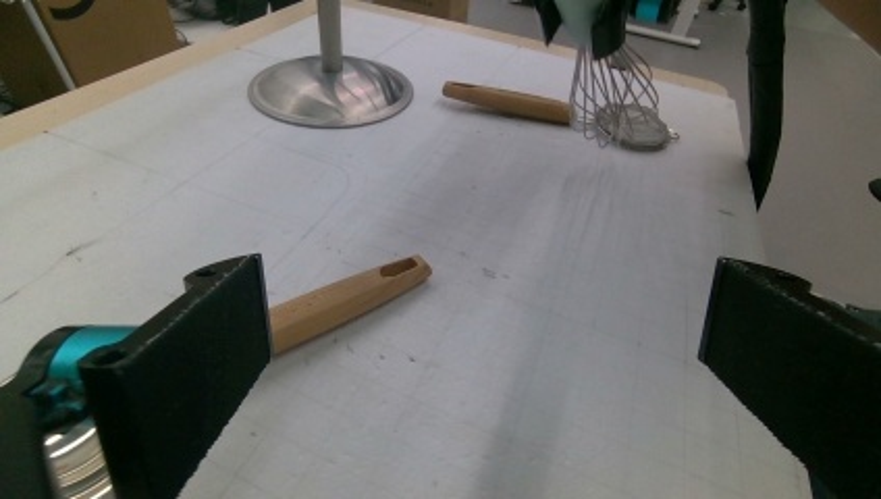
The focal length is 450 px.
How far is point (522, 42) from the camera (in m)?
0.569
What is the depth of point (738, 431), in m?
0.208
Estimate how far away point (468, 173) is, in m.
0.342
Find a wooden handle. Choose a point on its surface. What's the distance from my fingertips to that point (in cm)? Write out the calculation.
Where the fingertips would meet: at (479, 279), depth ≈ 11.4 cm
Wooden handle: at (345, 298), depth ≈ 22.3 cm
Forward = object depth - fingertip depth = 22.3 - 11.4 = 10.9 cm
Right of the fingertips ≈ -5.6 cm
Down from the fingertips ≈ 1.7 cm
Distance = √(forward² + right² + down²) = √(10.9² + (-5.6)² + 1.7²) = 12.4 cm
